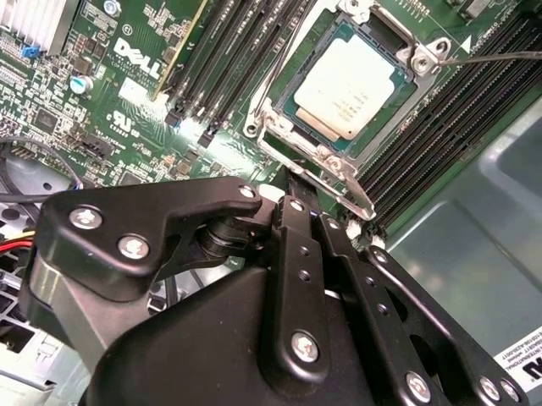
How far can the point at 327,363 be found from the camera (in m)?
0.064

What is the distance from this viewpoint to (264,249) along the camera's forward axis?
113mm

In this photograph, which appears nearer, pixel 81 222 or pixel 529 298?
pixel 81 222

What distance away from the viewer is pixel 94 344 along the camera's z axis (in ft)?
0.204

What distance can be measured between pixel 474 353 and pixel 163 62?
186 mm

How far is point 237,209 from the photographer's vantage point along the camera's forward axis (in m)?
0.110

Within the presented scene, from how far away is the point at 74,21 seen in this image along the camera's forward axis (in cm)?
17.1

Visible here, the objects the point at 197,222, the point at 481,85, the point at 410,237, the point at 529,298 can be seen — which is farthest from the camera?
the point at 410,237

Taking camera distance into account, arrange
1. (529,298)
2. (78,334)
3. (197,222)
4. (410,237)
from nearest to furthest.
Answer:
1. (78,334)
2. (197,222)
3. (529,298)
4. (410,237)

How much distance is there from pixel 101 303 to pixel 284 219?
0.206ft

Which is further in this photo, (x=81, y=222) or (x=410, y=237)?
(x=410, y=237)

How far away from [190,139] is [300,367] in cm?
16.3

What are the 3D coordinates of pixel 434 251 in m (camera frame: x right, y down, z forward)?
(0.095, 0.030, 0.192)

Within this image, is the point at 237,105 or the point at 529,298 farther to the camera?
the point at 237,105

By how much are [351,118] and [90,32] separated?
14.5cm

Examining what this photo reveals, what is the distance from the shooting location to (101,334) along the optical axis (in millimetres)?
62

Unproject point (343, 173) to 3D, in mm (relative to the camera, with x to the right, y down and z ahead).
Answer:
(44, -16, 203)

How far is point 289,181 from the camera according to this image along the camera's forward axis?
154 millimetres

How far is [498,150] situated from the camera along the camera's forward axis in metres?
0.193

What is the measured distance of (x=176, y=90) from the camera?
180 millimetres

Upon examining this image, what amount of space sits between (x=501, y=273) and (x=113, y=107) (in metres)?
0.217

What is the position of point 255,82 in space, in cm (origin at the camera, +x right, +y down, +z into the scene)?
(-0.8, -6.4, 18.2)

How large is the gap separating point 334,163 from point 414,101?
0.055m
